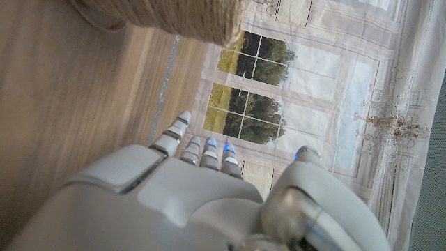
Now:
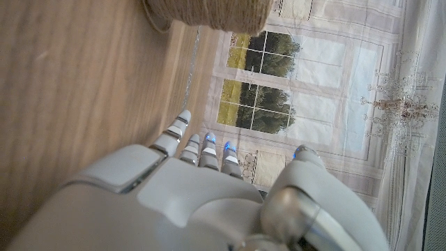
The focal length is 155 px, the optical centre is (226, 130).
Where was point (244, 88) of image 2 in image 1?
[234, 94]
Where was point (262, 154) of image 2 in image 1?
[249, 165]
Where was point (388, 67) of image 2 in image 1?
[383, 84]
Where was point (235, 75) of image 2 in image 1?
[226, 80]
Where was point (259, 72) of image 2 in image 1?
[251, 78]
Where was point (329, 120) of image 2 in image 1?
[320, 134]
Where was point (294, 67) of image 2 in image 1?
[287, 76]
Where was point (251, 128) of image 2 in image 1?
[239, 137]
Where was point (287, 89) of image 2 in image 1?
[279, 98]
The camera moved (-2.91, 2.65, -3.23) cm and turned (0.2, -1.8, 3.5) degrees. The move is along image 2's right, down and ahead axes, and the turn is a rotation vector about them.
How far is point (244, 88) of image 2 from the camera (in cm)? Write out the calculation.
Same point in image 1: (234, 94)
Lens distortion: small
Without the rotation = (234, 94) rotated by (-0.2, 1.8, -3.5) degrees = (237, 94)
Shift in x = 237 − 244 = -7 px, too small to triangulate
Depth ≈ 56.0 cm
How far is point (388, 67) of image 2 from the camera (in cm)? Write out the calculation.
Same point in image 1: (383, 84)
Lens distortion: small, but non-square pixels can throw off triangulation
Depth ≈ 56.5 cm
